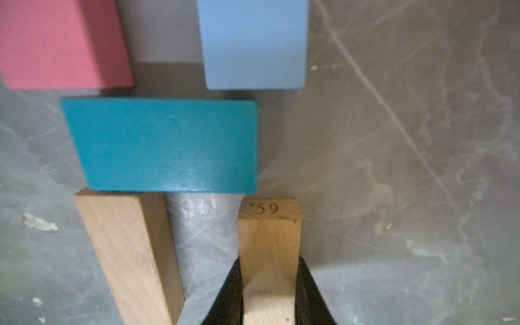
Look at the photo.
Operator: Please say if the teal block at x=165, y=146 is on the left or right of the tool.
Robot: left
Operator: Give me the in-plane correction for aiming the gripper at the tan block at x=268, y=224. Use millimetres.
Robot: 1 mm right, 37 mm up
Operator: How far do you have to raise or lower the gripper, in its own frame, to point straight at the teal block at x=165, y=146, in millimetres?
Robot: 66 mm up
